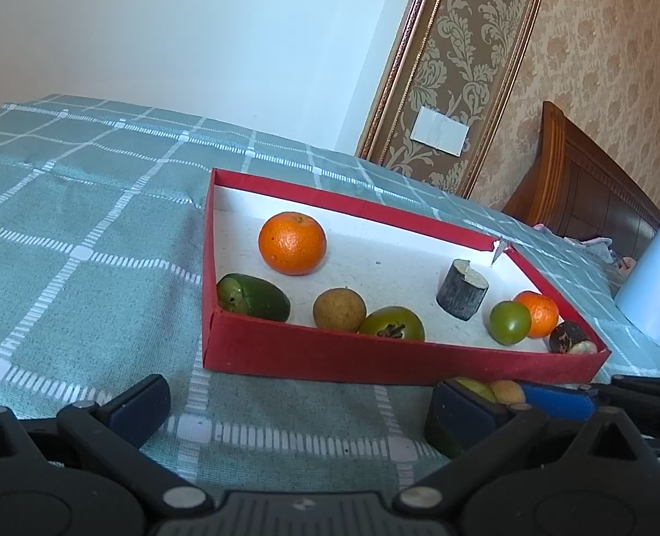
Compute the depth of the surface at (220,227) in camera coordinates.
about 0.288 m
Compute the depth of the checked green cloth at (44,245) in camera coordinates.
about 0.199 m
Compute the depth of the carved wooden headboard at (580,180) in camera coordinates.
about 1.250 m
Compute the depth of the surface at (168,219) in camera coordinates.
about 0.279 m
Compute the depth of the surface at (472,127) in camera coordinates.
about 1.004 m
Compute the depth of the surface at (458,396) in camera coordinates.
about 0.118 m
